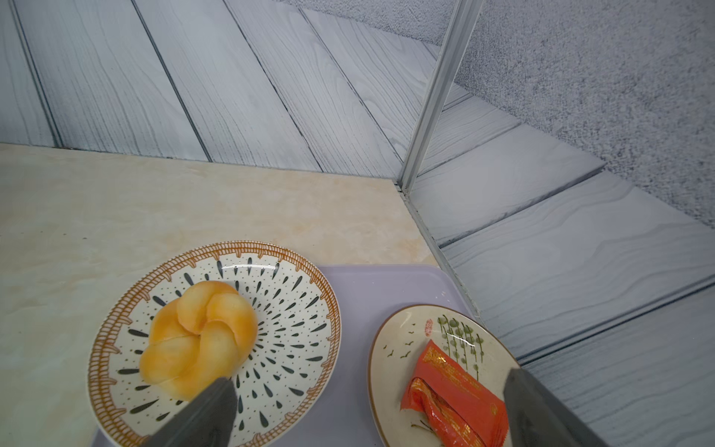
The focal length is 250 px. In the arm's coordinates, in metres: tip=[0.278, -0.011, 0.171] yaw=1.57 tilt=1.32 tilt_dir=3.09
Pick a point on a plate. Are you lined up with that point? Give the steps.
Plate: pixel (390, 349)
Going straight down, the gripper lands: below the image
Gap right in the image ≈ 0.063 m
Gap up in the image ≈ 0.091 m
Image right, in the arm's axes = (cos(yaw), sin(yaw)) = (cos(1.57), sin(1.57)) = (0.001, 1.000)
Image up, in the arm's axes = (-sin(yaw), cos(yaw)) = (-1.000, 0.001)
Move = gap right × image right + gap up × image up = 0.063 × (0.001, 1.000) + 0.091 × (-1.000, 0.001) = (-0.091, 0.063) m
New position = tip + move = (0.278, -0.011) + (-0.091, 0.063) = (0.187, 0.052) m
Length of the move = √((-0.091)² + 0.063²) = 0.111 m
Lined up (within 0.02 m)? 0.111 ≥ 0.02, so no
